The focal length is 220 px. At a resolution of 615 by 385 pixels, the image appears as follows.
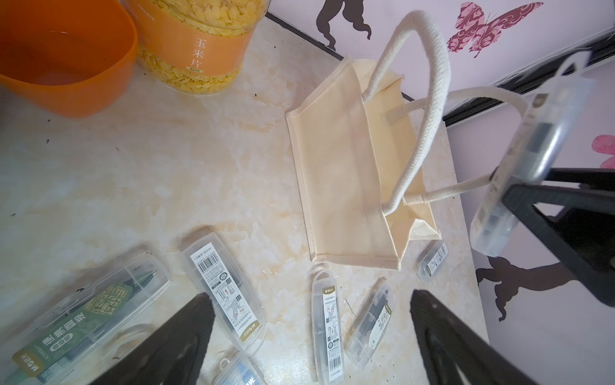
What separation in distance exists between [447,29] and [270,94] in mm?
462

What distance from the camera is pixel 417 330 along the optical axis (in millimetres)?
94

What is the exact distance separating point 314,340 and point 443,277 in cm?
40.5

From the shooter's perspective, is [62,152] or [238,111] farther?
[238,111]

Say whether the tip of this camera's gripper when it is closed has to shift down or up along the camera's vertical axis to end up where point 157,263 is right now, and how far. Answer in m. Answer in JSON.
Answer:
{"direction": "down", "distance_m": 0.025}

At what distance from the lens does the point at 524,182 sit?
15.1 cm

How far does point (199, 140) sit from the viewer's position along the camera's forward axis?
0.280 m

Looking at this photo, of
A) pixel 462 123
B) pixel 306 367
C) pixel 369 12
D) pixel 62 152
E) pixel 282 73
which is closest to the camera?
pixel 62 152

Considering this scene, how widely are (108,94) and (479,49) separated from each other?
0.773 meters

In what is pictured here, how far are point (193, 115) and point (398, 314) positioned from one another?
48.0 cm

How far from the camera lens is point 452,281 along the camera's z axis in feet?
1.821

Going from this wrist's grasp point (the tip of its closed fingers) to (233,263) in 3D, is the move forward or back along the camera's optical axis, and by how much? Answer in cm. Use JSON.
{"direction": "forward", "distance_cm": 16.2}

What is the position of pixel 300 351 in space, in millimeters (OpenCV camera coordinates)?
(-12, 214, 294)

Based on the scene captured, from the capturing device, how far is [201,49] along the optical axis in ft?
0.730

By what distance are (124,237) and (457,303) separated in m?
0.695

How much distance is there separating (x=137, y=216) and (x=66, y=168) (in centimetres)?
7.1

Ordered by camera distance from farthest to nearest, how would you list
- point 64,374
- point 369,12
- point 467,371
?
point 369,12
point 64,374
point 467,371

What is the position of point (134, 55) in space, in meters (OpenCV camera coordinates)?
(-0.164, -0.112, 0.200)

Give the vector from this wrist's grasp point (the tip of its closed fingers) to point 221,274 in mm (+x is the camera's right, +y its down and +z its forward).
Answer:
(-100, 45, 149)

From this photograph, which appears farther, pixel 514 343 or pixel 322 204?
pixel 514 343

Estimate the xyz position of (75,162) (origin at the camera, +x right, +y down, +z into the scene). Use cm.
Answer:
(-23.0, -2.1, 21.0)

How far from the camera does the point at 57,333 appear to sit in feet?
0.560

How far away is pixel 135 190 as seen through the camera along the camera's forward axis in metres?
0.232

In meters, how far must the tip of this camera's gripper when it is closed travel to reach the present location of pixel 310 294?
0.249

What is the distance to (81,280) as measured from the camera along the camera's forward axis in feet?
0.644

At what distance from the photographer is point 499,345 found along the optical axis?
0.632 m
